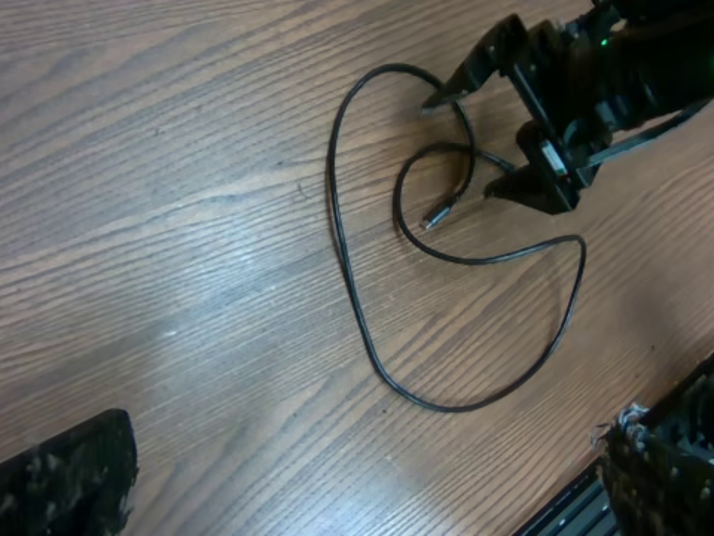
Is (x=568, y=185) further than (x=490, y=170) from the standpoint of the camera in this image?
No

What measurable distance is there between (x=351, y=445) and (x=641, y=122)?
0.978 feet

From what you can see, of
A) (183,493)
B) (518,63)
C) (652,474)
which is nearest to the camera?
(652,474)

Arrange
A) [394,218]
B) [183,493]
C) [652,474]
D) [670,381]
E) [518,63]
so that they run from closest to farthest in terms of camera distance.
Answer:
[652,474] < [518,63] < [183,493] < [394,218] < [670,381]

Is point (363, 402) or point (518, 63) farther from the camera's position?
point (363, 402)

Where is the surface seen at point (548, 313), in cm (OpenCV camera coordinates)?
(18.5, 4.4, 45.8)

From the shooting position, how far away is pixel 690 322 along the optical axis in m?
0.53

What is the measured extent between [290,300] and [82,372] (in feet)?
0.47

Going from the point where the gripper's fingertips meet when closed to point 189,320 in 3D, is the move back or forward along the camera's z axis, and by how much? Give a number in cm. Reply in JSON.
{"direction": "forward", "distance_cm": 24.6}

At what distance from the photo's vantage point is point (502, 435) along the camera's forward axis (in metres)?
0.42

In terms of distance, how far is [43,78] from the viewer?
32.6 centimetres

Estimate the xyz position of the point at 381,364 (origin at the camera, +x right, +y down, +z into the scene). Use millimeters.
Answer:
(20, 77, 388)

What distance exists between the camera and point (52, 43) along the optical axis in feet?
1.08

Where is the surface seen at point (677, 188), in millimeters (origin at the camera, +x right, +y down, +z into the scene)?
(378, -94, 550)

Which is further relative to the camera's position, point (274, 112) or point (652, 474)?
point (274, 112)

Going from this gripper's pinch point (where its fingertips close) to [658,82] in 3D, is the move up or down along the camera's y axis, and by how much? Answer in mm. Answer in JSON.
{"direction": "up", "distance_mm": 135}

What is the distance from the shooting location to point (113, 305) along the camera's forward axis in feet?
1.07

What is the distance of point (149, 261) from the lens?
33.6cm

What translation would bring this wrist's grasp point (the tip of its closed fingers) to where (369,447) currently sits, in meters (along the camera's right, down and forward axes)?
(0.007, 0.106, 0.282)

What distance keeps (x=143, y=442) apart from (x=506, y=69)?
0.34 meters

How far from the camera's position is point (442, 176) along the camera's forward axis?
0.43 meters

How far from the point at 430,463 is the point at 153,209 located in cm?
29.0

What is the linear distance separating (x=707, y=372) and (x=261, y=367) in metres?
0.48

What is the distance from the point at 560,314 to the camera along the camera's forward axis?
46.3cm

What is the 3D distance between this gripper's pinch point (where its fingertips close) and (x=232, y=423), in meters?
0.28

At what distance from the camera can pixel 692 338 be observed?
0.53 metres

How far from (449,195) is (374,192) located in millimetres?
74
